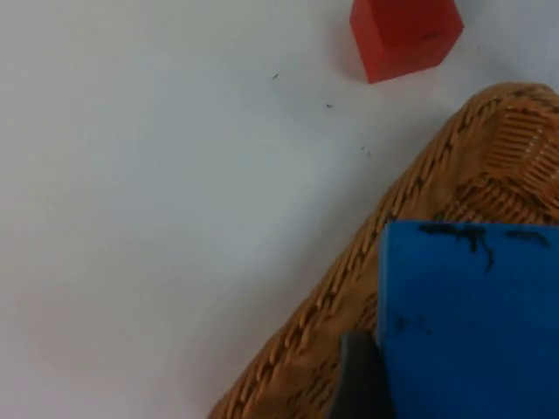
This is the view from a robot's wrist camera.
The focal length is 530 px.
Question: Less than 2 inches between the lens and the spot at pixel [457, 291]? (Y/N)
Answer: N

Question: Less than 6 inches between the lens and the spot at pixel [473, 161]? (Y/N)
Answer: N

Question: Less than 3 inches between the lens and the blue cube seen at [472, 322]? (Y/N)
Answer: N

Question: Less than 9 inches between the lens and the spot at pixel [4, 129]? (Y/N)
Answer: N

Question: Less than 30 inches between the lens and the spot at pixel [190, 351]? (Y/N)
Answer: Y

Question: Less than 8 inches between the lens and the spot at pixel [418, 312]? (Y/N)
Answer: Y

